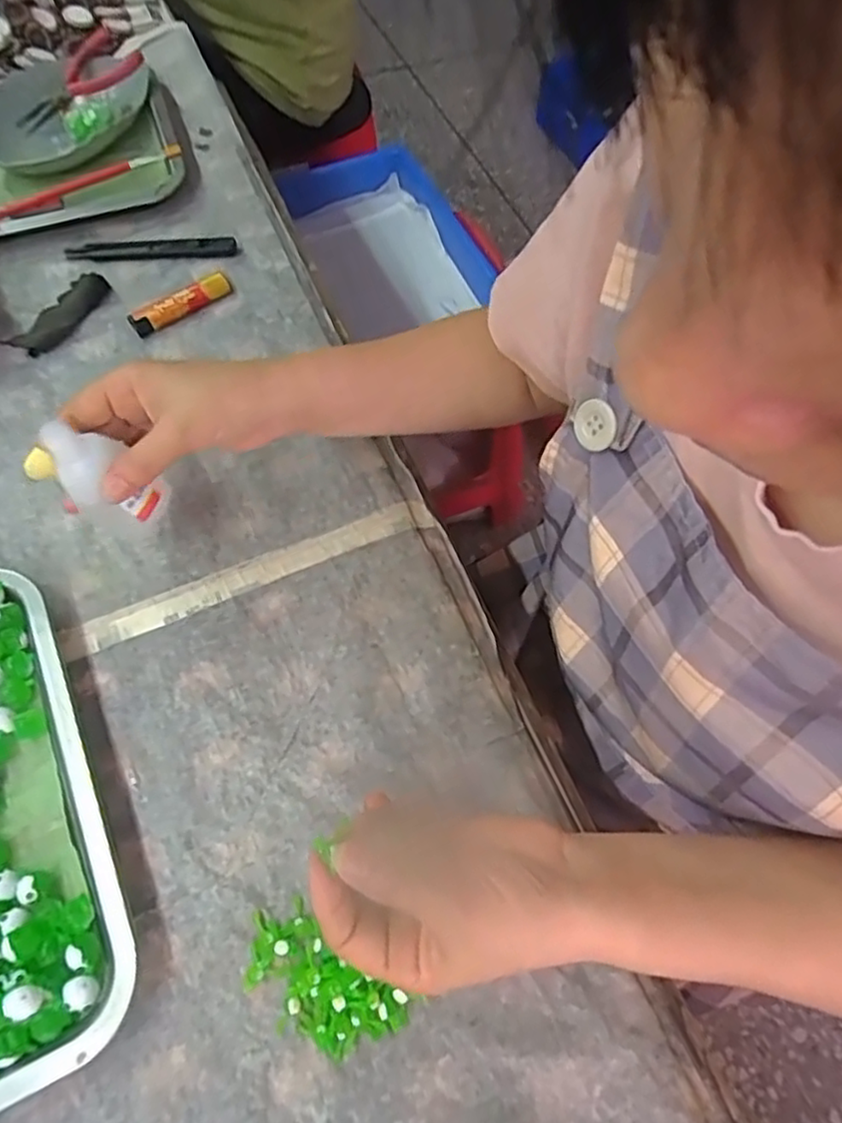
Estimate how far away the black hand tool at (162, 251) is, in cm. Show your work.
Edge pixels: (64, 252), (238, 246)
Actual size across the view ≈ 14.1 cm
Size in the image = sqrt((238 - 64)^2 + (252 - 246)^2) = 174 px
Focal length ≈ 670 px
Distance from the camera = focal length * actual size / size in the image = 670 * 14.1 / 174 = 54.3 cm
